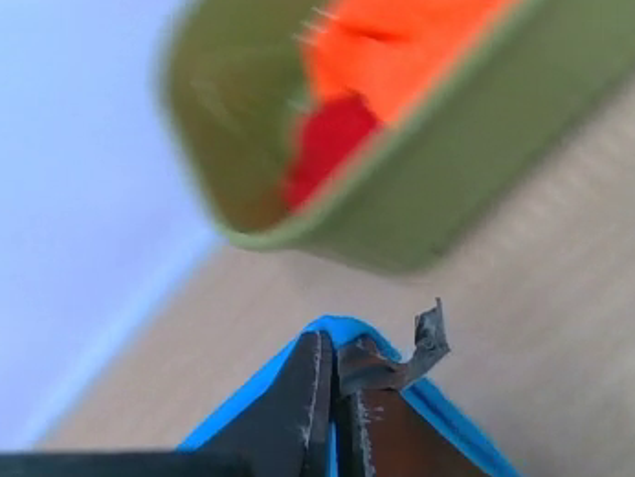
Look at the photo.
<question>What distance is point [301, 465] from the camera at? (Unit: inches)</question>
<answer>3.1</answer>
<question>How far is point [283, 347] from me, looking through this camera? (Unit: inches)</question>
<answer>25.7</answer>
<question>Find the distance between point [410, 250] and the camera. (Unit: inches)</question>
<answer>20.7</answer>
